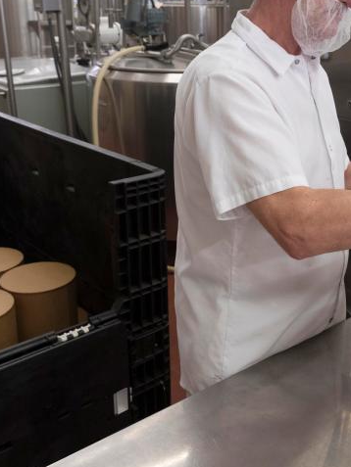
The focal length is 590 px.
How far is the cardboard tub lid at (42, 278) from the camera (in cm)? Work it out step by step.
Edges: (0, 282), (76, 273)
Real size ≈ 20.6 cm
Size in the image = √((76 - 0)² + (282 - 273)²) = 77 px
Distance = focal length · real size / size in the image = 590 · 20.6 / 77 = 157.8 cm
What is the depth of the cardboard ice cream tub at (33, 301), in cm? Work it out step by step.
Edges: (0, 285), (76, 285)
Real size ≈ 19.9 cm
Size in the image = 76 - 0 = 76 px
Distance = focal length · real size / size in the image = 590 · 19.9 / 76 = 154.5 cm
